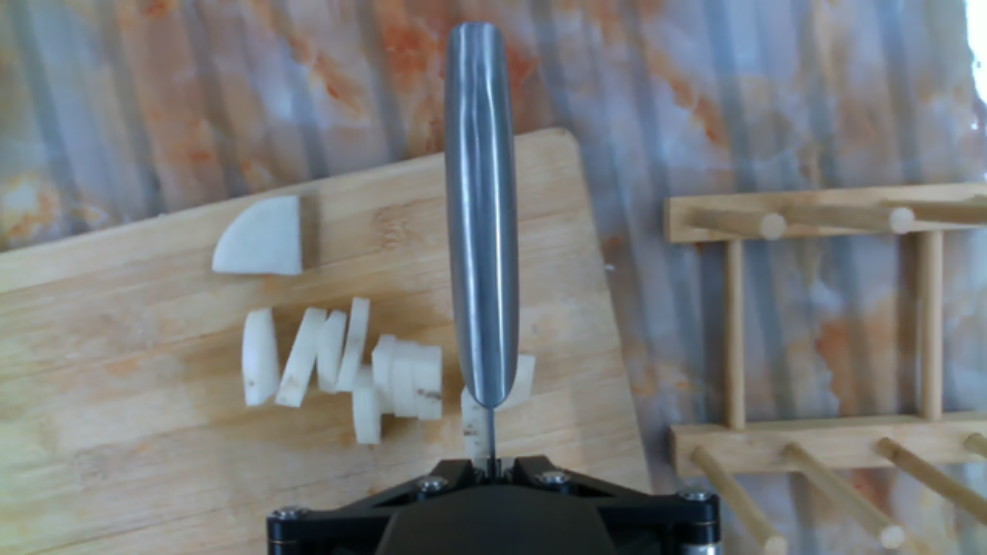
If only the right half of the picture were kept, would the part of the bamboo cutting board at (x=148, y=469) be cropped out? Answer: yes
Would shoving the bamboo cutting board at (x=148, y=469) rightward bring it closer to the middle of the picture? Answer: yes
